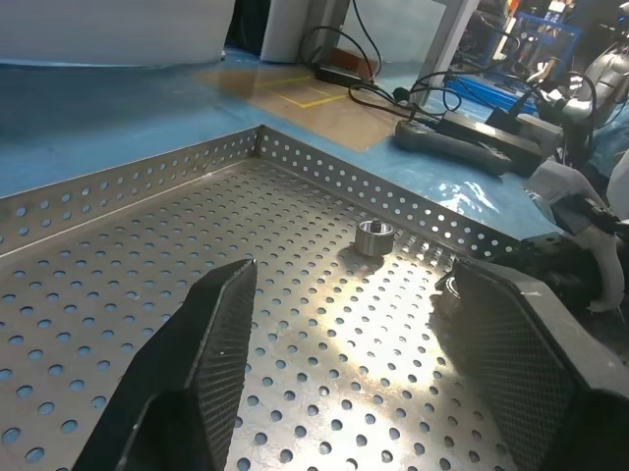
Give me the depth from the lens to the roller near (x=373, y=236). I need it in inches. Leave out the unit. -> 13.6
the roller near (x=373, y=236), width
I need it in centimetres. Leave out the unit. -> 3.5
